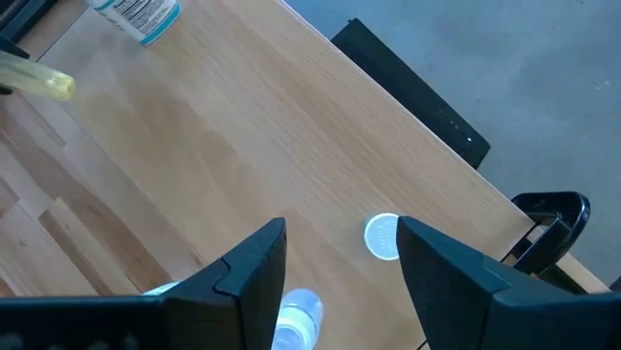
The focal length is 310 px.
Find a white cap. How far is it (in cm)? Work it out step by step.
Position in the image: (380, 228)
Endpoints: (381, 214), (381, 259)
Span in the image = 259 - 214 = 45 px
Physical span ≈ 2.5 cm
Distance = focal length · physical span / span in the image = 310 · 2.5 / 45 = 17.2 cm
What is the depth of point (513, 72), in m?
1.197
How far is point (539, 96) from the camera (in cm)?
118.0
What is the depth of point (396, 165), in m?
0.241
